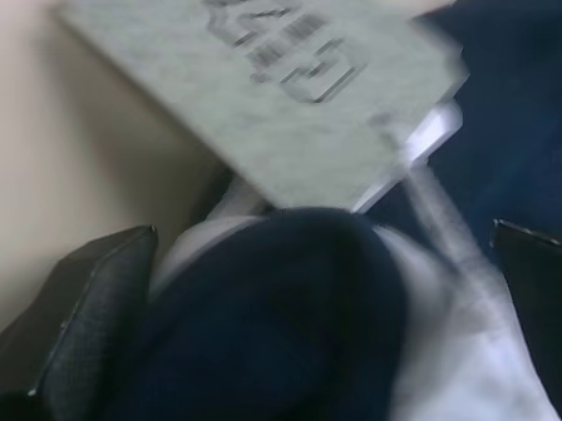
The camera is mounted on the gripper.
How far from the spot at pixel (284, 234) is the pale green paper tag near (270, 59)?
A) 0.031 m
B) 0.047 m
B) 0.047 m
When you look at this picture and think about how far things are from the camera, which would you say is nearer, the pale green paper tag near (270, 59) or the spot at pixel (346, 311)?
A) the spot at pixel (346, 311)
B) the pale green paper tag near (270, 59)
A) the spot at pixel (346, 311)
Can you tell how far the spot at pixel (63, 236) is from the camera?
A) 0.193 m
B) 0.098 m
B) 0.098 m
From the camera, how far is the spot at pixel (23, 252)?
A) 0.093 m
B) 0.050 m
A) 0.093 m
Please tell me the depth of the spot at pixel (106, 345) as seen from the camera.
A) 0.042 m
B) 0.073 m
B) 0.073 m
